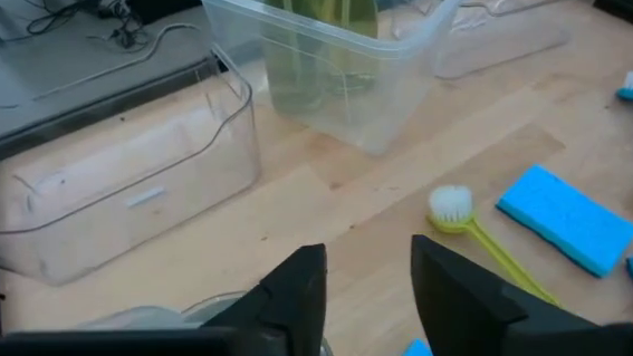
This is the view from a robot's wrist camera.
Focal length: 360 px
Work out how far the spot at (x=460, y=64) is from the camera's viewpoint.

Approximately 19.2 in

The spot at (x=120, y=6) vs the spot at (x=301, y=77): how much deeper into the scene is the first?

Approximately 75.6 in

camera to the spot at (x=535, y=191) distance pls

Approximately 13.3 in

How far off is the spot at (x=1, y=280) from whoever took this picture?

Approximately 13.4 in

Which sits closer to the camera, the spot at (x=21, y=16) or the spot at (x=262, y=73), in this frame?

The spot at (x=262, y=73)

